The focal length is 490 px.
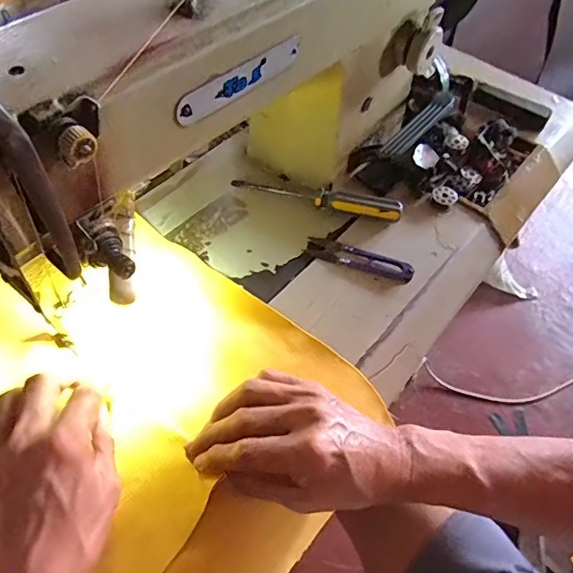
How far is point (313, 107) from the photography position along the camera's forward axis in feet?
1.439

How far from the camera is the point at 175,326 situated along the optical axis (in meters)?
0.405

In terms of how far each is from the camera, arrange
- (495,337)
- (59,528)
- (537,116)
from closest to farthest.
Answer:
(59,528) → (537,116) → (495,337)

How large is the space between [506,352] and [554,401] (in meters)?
0.162

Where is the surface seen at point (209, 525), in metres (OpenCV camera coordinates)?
(-0.050, 0.155, 0.317)

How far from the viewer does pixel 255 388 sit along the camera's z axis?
1.090 feet

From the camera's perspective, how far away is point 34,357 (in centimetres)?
38.1

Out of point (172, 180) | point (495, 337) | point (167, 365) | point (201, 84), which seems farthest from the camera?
point (495, 337)

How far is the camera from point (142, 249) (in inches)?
17.38

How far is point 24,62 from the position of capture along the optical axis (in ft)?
0.768

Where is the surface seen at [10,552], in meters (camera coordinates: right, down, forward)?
(-0.138, 0.133, 0.244)

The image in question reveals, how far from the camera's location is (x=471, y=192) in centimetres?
51.3

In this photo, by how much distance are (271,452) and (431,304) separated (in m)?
0.319

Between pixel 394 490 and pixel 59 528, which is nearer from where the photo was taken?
pixel 59 528

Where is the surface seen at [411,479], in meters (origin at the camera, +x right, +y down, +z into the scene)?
(0.082, 0.127, 0.322)

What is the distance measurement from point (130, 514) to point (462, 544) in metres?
0.325

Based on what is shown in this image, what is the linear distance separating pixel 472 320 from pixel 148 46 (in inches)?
48.97

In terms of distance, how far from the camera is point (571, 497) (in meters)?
0.321

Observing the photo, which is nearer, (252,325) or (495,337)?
(252,325)

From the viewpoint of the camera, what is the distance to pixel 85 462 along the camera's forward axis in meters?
0.267

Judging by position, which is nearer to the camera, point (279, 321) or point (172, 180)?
point (279, 321)

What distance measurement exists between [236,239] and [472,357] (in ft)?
3.350

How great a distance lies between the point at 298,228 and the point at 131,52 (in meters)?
0.259
